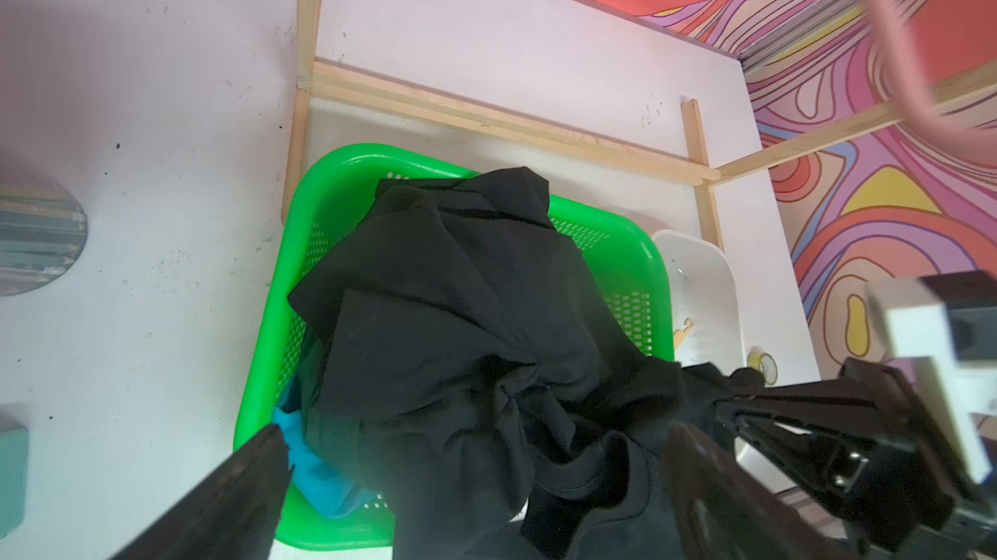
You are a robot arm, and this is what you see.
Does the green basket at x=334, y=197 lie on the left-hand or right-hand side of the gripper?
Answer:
left
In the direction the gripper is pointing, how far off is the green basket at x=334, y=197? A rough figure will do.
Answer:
0.23 meters
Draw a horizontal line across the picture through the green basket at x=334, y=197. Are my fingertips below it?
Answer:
yes
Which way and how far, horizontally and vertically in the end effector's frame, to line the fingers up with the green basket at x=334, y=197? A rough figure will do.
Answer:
0.11 meters to the left and 0.03 meters down
